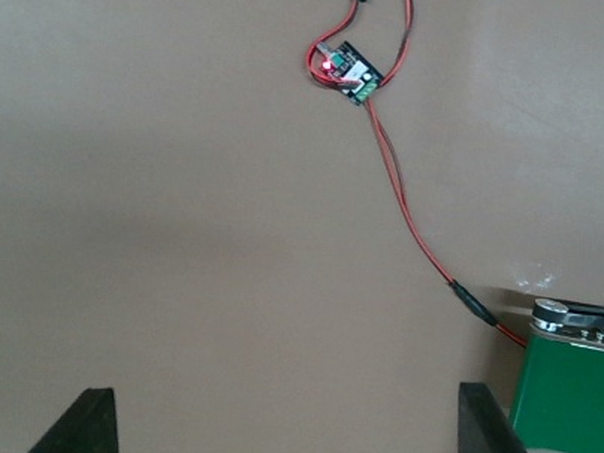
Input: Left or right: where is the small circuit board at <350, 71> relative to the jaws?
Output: right
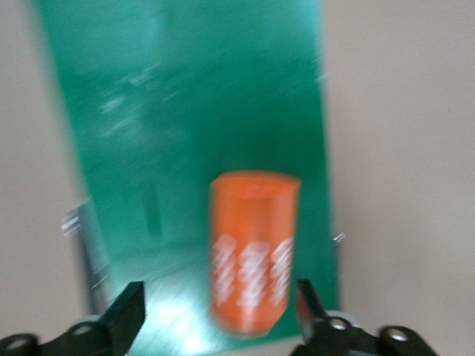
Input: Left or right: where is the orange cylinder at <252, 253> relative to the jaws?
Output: right
